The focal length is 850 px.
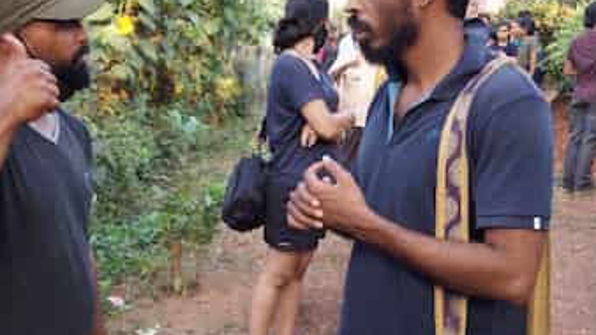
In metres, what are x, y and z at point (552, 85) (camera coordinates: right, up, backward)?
(3.67, 1.18, -12.77)

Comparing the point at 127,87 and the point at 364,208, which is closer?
the point at 364,208

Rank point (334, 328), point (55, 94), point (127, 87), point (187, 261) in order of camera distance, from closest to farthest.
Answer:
point (55, 94), point (334, 328), point (187, 261), point (127, 87)

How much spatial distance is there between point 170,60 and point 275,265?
569 cm

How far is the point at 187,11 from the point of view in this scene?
9.14 metres

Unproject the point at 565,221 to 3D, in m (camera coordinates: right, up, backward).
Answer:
(2.45, -0.50, -8.08)

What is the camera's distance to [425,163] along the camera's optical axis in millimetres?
1702

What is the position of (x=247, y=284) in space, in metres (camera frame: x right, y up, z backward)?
(-0.34, -0.80, -5.73)

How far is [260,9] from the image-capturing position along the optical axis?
517 inches

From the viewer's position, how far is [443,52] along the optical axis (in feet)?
5.90

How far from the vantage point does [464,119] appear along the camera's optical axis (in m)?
1.66

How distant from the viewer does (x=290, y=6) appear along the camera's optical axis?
3.88 metres

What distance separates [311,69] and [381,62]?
6.11 ft

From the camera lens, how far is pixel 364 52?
1.84 meters

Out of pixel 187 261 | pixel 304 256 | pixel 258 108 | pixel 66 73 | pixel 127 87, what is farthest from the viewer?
pixel 258 108

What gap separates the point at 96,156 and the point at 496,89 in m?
5.34

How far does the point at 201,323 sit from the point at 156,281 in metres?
0.70

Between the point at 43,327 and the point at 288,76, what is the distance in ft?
6.88

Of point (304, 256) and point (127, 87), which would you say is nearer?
point (304, 256)

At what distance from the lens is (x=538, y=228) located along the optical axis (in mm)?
1639

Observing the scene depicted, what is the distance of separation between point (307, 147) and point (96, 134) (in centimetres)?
354

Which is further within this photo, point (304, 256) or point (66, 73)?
point (304, 256)

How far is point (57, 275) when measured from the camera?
181 centimetres
